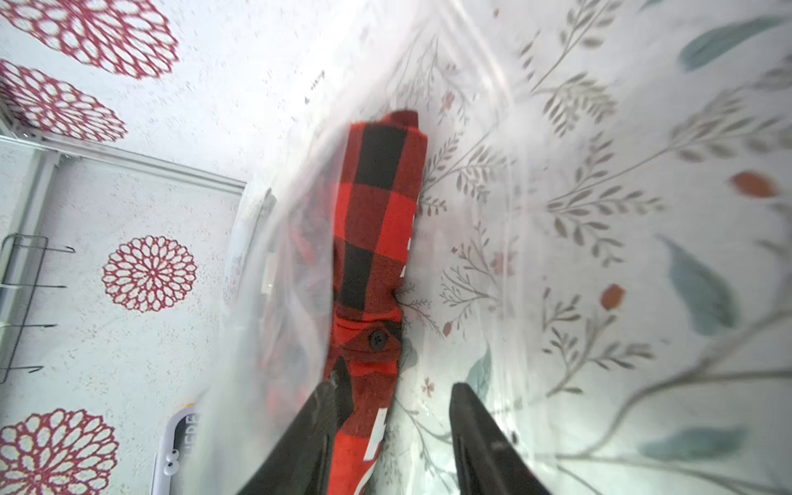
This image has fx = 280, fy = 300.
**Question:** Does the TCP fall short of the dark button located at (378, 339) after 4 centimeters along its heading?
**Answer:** yep

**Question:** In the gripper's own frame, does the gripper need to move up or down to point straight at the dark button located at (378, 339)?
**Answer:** down

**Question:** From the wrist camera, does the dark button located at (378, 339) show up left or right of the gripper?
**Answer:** left

